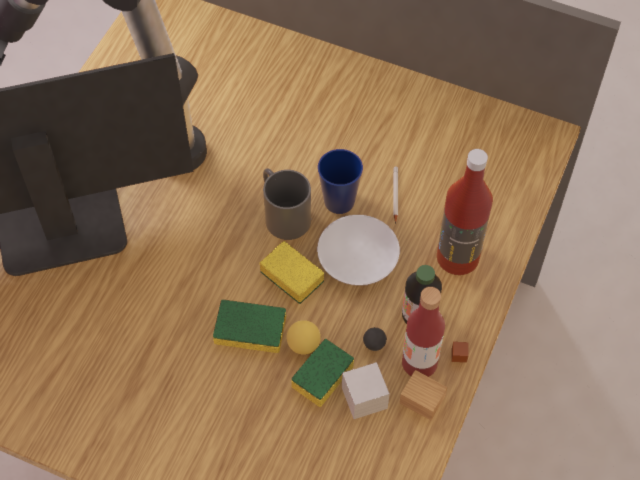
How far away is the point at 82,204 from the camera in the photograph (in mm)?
2098

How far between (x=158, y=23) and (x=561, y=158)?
2.607 ft

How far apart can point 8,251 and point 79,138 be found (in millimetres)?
290

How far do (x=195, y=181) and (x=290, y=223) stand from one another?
0.737 feet

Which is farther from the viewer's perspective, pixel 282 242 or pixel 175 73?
pixel 282 242

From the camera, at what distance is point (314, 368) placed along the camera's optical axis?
190.1 centimetres

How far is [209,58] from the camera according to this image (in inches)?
90.22

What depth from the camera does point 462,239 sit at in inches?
76.07

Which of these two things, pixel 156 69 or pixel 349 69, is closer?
pixel 156 69

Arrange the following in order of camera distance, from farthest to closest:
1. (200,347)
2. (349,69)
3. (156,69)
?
(349,69), (200,347), (156,69)

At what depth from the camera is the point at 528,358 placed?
2.628 m

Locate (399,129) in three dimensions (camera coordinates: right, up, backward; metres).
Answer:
(0.151, 0.209, -2.200)

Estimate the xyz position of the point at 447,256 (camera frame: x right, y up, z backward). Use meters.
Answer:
(0.219, -0.028, -1.996)

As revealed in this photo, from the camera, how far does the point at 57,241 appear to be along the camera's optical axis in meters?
2.057

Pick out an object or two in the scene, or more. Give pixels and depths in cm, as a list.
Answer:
- sponge [249, 326]: 194.7 cm
- monitor [84, 158]: 193.5 cm

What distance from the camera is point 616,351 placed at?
2637 millimetres

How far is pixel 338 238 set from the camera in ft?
6.762

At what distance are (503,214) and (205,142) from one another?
0.561 m
